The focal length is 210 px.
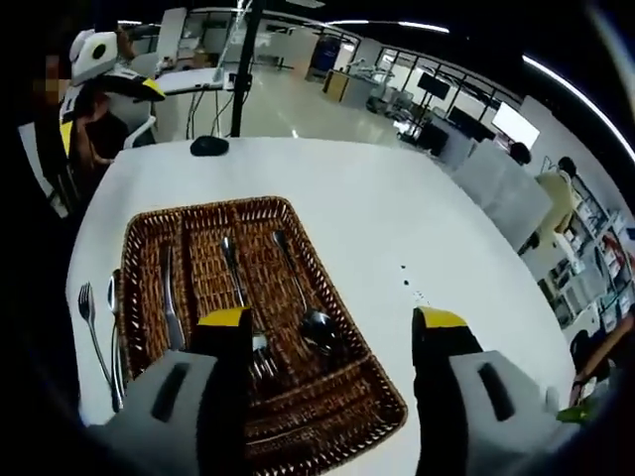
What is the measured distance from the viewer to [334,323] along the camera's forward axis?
0.230 metres

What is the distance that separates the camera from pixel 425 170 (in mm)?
744

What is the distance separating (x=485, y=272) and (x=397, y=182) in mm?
352

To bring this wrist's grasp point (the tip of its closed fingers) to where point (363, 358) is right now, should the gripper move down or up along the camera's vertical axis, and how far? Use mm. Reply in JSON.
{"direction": "down", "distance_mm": 86}

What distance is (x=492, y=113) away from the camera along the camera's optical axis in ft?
10.231

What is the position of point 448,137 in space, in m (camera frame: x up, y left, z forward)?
(1.553, -2.222, 3.175)

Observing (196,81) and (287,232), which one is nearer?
(287,232)

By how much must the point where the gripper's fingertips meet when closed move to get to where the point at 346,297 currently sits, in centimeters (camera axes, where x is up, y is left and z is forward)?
(-5.1, -1.5, 15.5)

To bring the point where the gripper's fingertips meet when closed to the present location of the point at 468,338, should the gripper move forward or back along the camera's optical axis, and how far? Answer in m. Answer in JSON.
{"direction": "back", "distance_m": 0.062}

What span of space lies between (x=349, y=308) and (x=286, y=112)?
3.465m

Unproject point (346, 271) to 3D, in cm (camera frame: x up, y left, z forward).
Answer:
(-7.6, -2.9, 31.5)

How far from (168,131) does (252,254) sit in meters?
2.594

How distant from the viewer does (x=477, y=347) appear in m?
0.058

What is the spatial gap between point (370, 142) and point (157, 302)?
3275 millimetres

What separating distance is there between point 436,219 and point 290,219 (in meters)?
0.390

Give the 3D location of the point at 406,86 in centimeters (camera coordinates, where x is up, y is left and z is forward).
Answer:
(354.7, -205.7, 440.9)

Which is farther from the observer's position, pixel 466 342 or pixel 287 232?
pixel 287 232

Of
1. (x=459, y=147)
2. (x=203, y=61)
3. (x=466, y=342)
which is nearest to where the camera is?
(x=466, y=342)

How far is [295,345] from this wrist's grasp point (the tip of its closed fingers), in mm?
132

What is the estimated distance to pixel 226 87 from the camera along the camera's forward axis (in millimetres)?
463

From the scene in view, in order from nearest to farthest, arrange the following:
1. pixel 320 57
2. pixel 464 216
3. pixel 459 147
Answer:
pixel 464 216
pixel 459 147
pixel 320 57

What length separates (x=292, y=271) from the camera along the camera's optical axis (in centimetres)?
28.4

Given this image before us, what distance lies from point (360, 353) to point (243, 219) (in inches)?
9.93

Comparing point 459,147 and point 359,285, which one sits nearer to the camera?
point 359,285

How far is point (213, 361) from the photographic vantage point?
2.07 inches

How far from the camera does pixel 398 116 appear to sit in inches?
180.77

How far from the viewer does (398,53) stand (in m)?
4.112
